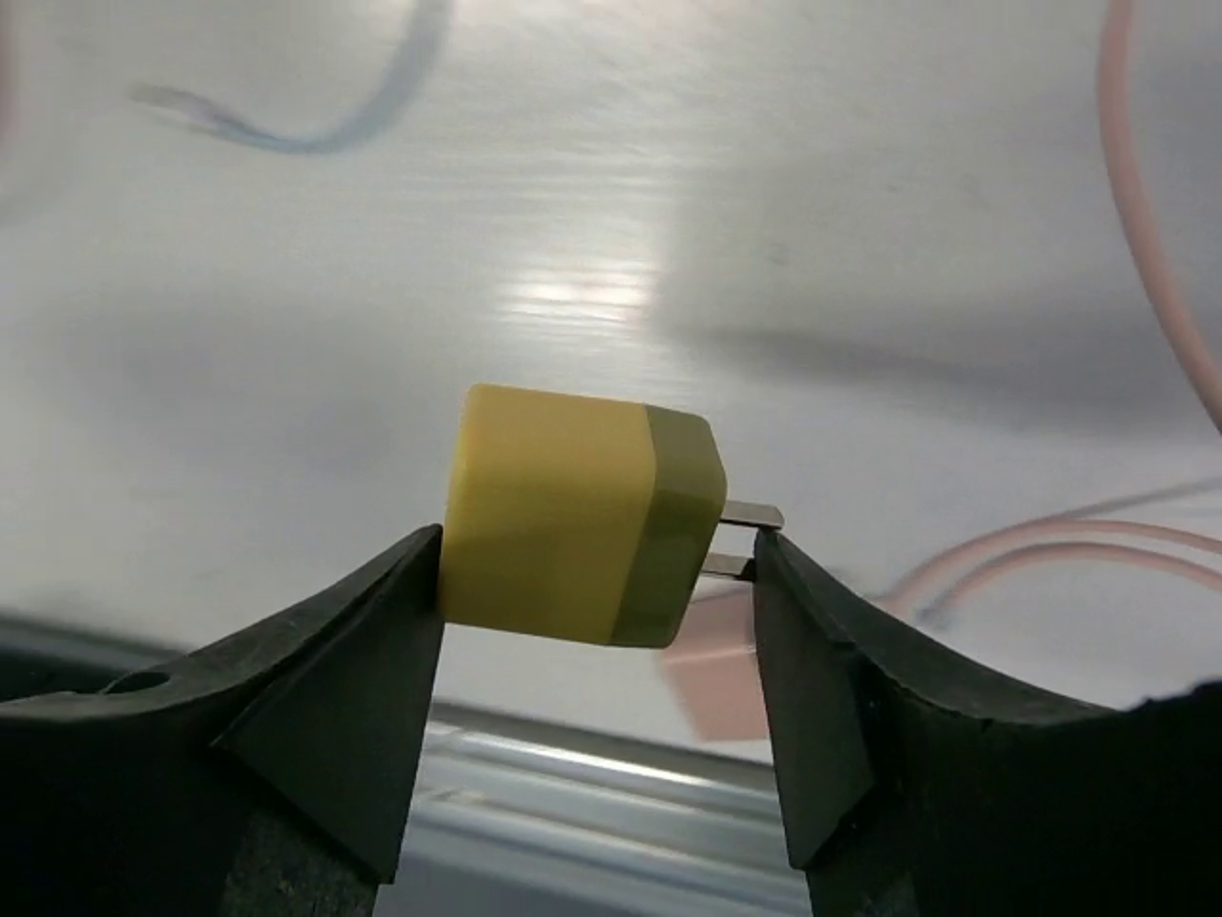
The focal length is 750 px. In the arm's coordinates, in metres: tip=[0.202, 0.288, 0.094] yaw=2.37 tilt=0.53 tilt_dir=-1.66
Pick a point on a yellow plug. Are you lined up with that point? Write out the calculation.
Yellow plug: at (587, 501)
Going straight down, the gripper lands at: (599, 547)
Gap right in the picture ≈ 0.007 m
Gap up in the picture ≈ 0.022 m
Picture right, in the arm's axes = (cos(yaw), sin(yaw)) = (cos(2.37), sin(2.37)) = (-0.717, 0.697)
Picture up, in the arm's axes = (-sin(yaw), cos(yaw)) = (-0.697, -0.717)
Move = gap right · picture right + gap up · picture up = 0.007 · (-0.717, 0.697) + 0.022 · (-0.697, -0.717) = (-0.020, -0.011) m
Target = tip + move = (0.202, 0.288) + (-0.020, -0.011) = (0.182, 0.277) m
Length of the move = √((-0.020)² + (-0.011)²) = 0.023 m
Lined up (within 0.02 m)? 0.023 ≥ 0.02, so no
